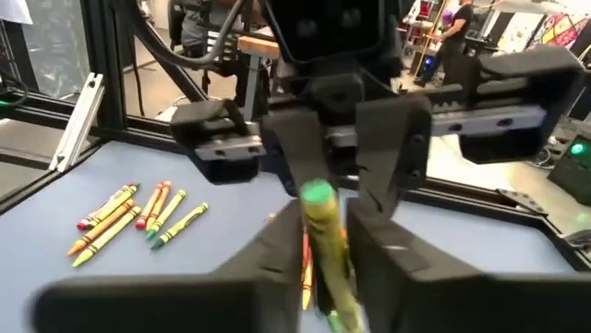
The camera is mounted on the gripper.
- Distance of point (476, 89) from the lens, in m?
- Maybe 0.138 m.
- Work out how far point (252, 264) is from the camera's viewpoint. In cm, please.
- 6.2 cm or so.
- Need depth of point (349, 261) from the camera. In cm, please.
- Maybe 9.9 cm.
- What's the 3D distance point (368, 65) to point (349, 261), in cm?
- About 9.3 cm, straight-line.
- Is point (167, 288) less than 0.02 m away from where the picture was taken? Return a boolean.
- false
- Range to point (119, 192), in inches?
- Roughly 14.7 in from the viewpoint.
